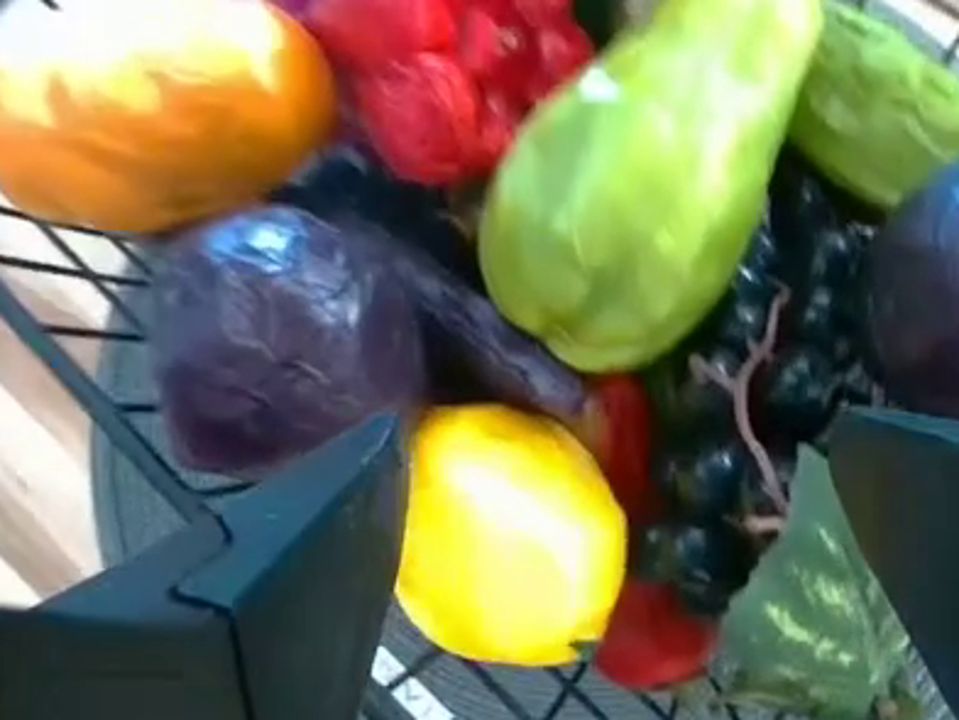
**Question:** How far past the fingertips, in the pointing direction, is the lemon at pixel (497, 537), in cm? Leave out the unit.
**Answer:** 4.3

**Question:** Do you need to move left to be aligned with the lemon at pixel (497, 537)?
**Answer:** Yes.

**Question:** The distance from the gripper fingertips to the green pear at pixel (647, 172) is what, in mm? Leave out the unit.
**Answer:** 68

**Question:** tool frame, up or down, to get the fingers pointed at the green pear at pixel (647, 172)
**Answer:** up

